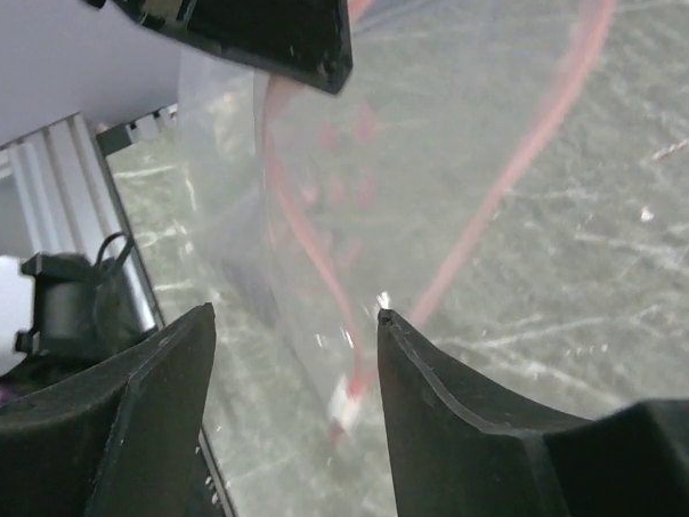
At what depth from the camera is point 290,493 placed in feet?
1.241

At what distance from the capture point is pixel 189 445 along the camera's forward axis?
0.119 metres

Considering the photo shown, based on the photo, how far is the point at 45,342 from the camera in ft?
0.909

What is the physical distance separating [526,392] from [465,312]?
0.078 meters

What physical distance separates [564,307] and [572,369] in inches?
2.05

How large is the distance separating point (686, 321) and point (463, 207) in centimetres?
20.3

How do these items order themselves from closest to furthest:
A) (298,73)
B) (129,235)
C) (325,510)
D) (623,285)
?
(298,73) → (325,510) → (623,285) → (129,235)

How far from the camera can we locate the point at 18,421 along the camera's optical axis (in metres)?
0.059

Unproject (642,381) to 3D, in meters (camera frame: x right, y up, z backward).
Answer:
(0.235, -0.097, -0.405)

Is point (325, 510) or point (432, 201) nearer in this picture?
point (325, 510)

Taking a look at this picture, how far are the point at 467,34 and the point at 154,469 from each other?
1.915 feet

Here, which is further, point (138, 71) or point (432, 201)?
point (138, 71)

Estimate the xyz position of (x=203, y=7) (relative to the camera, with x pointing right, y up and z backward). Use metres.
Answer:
(-0.035, 0.062, -0.120)

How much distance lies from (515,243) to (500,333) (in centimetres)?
8.7

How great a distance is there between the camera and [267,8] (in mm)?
135

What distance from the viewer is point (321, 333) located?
0.426 meters

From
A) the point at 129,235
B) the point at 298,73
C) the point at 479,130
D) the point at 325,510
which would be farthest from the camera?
the point at 479,130

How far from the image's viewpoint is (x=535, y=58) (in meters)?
0.547

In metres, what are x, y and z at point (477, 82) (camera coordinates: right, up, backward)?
(0.141, 0.188, -0.537)

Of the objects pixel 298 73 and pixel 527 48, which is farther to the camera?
pixel 527 48

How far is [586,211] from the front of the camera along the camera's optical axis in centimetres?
46.8

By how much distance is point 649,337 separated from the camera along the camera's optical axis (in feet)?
1.373

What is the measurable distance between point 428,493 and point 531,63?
1.829ft
